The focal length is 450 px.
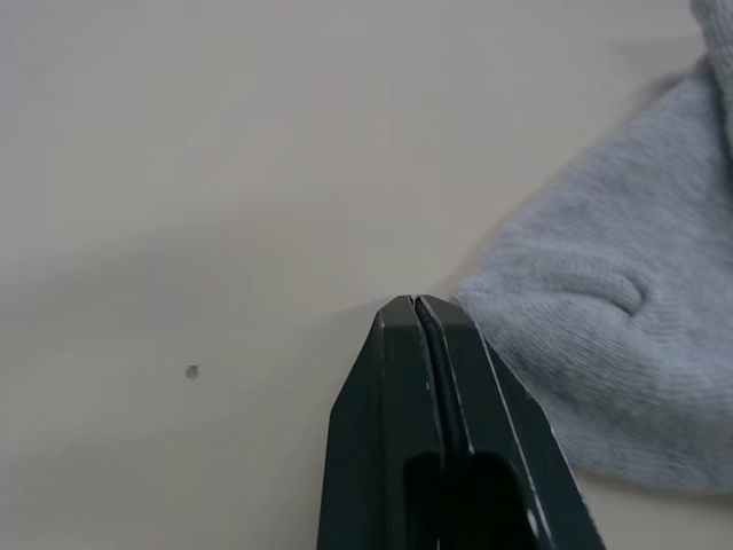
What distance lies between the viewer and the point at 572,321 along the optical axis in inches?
3.20

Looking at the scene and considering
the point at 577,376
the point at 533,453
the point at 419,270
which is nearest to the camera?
the point at 533,453

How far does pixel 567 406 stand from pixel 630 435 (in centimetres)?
1.1

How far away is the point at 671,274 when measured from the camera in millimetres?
95

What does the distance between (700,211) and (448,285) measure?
6.5cm

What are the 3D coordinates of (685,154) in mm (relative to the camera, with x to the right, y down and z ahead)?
(83, -31, 115)

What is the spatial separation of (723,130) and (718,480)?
0.09 m

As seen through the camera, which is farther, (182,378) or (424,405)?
(182,378)

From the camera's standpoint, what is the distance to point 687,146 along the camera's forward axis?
0.12 m

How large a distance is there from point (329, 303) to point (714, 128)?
112 millimetres

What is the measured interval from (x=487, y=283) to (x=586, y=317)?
0.02 meters

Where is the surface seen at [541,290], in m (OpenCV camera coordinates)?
(0.035, 0.003, 0.091)

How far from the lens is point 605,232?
0.334ft

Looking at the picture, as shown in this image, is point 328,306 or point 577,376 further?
point 328,306

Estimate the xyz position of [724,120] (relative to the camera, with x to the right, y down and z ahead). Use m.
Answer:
(0.097, -0.041, 0.120)

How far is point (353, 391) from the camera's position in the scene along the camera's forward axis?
0.217ft

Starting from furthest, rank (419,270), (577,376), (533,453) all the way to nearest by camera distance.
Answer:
(419,270) > (577,376) > (533,453)

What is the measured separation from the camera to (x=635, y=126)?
118 mm

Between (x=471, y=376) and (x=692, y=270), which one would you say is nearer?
(x=471, y=376)

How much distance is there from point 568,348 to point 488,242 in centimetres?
3.4

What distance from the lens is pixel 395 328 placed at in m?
0.07

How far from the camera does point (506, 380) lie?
0.07m

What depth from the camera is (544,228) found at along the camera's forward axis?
103 mm
